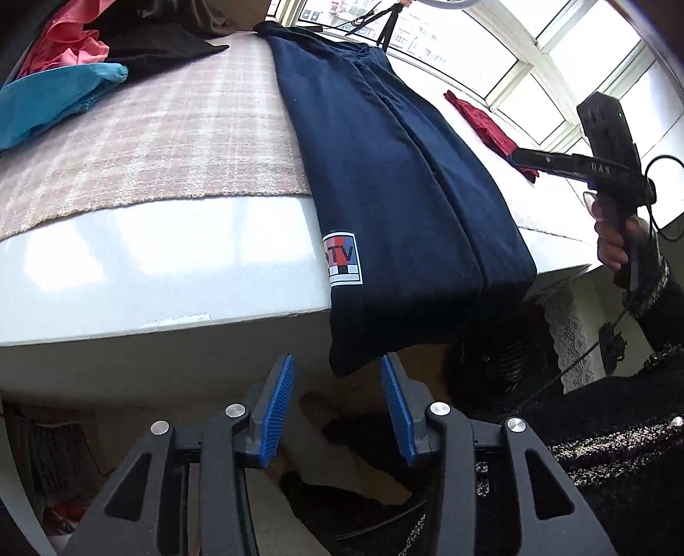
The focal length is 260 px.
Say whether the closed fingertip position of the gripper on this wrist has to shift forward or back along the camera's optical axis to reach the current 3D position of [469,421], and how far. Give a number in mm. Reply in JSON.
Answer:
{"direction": "back", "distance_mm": 65}

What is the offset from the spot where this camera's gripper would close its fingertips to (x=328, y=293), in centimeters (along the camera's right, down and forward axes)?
(-0.5, -3.1, 1.7)

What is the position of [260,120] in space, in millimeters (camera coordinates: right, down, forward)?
(-68, -146, 188)

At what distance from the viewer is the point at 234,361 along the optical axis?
158 mm

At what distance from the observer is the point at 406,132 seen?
0.757ft

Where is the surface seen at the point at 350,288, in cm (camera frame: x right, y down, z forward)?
(0.6, 0.0, 14.2)

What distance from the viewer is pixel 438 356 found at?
74.1 centimetres

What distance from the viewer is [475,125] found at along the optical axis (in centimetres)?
42.7

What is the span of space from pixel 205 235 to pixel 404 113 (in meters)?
0.301

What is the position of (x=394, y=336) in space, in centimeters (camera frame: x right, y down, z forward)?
(3.7, 3.3, 16.8)

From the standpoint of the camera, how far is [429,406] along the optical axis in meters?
0.074

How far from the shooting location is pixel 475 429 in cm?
6.6

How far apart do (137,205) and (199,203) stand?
4.3 centimetres

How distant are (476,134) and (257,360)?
0.579 m

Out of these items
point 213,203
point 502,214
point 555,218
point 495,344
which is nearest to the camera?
point 213,203

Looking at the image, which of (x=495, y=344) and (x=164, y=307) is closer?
(x=164, y=307)

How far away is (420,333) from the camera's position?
182mm

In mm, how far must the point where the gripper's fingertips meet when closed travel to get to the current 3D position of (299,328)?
31

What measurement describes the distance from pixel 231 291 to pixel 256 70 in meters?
0.297

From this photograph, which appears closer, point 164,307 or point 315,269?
point 164,307

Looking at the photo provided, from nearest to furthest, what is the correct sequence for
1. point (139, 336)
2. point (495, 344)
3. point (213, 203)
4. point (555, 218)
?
point (139, 336) < point (213, 203) < point (555, 218) < point (495, 344)

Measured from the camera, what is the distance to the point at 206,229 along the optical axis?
133 mm

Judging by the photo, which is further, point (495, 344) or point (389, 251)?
point (495, 344)

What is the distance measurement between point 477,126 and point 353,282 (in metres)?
0.527

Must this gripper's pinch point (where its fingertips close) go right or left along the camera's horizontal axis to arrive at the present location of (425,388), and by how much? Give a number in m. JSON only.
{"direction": "right", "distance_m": 0.031}

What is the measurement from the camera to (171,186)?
133 millimetres

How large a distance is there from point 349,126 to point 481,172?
195 millimetres
